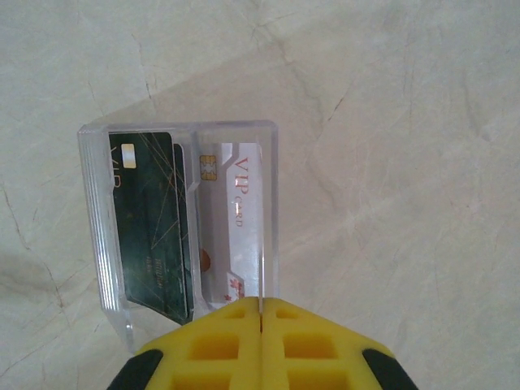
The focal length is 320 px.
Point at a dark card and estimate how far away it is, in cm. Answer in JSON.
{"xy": [147, 162], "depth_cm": 13.7}
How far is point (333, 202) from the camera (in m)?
0.215
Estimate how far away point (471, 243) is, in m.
0.265
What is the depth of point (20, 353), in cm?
17.2
